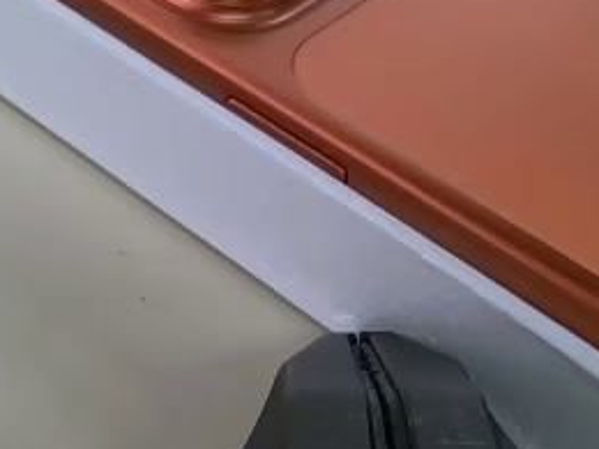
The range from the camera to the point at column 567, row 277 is 8.9 cm.
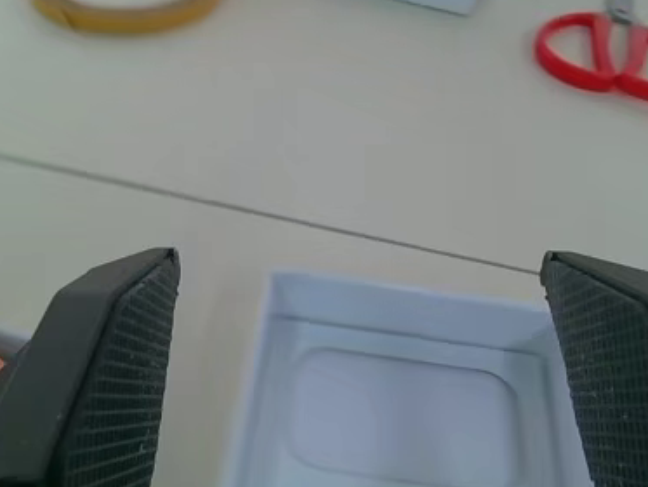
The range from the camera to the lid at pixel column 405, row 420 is 20.9 cm.
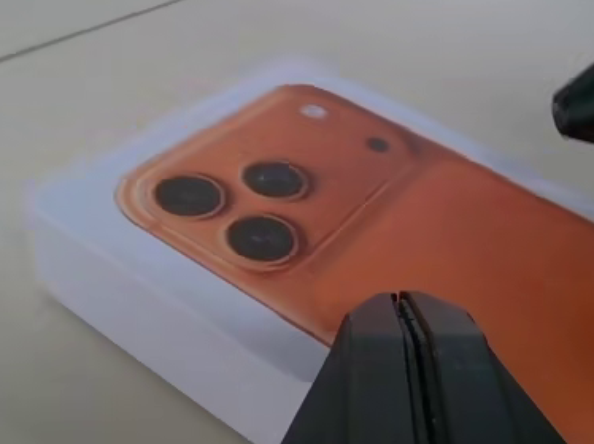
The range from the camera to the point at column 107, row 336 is 13.8 cm.
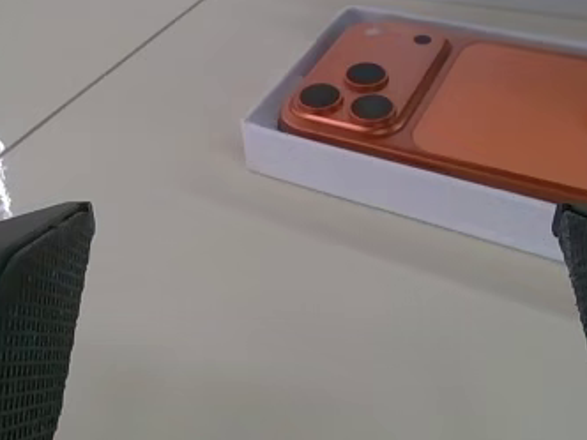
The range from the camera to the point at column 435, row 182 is 20.9 cm.
